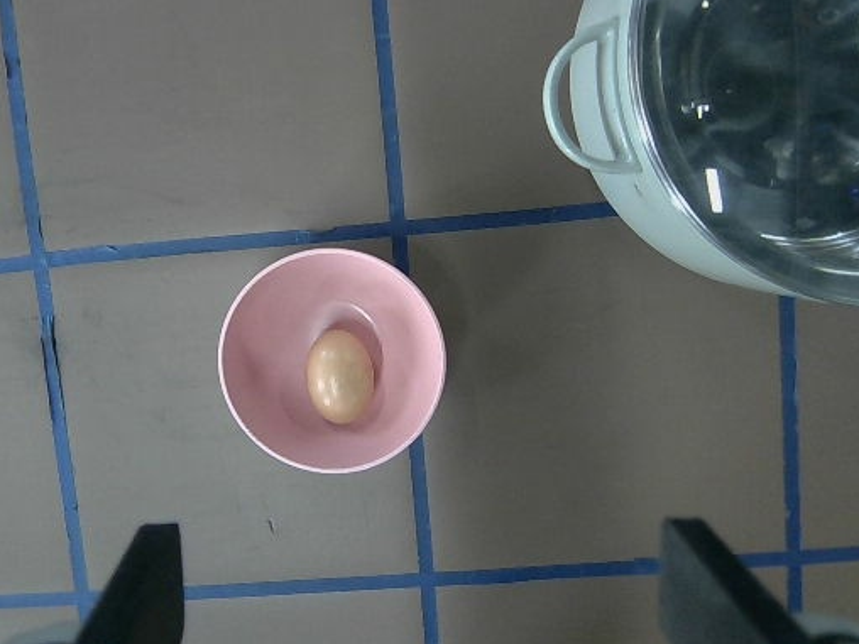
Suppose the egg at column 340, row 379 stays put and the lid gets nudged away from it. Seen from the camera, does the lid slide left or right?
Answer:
right
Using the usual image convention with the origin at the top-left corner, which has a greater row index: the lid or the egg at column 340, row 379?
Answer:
the egg
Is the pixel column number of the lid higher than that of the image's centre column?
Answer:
yes
